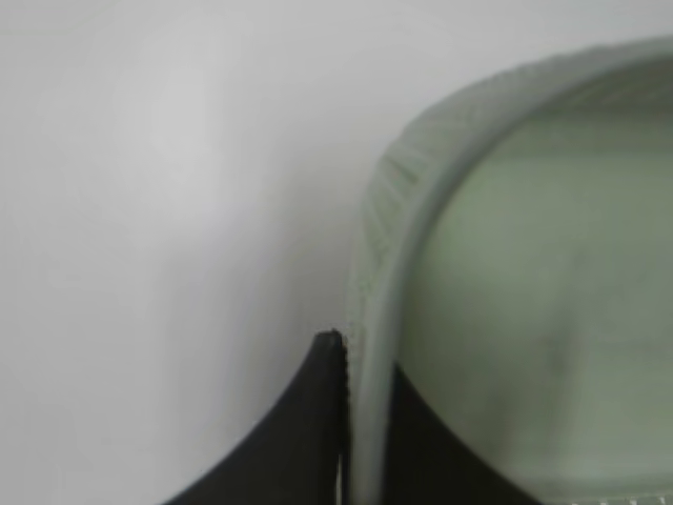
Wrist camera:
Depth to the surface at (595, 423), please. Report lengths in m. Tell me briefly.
The surface at (595, 423) appears at a camera distance of 0.185 m.
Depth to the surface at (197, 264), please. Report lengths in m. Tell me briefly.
The surface at (197, 264) appears at a camera distance of 0.232 m.
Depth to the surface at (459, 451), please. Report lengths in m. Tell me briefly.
The surface at (459, 451) appears at a camera distance of 0.074 m.
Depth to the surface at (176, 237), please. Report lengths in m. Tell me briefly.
The surface at (176, 237) appears at a camera distance of 0.230 m.
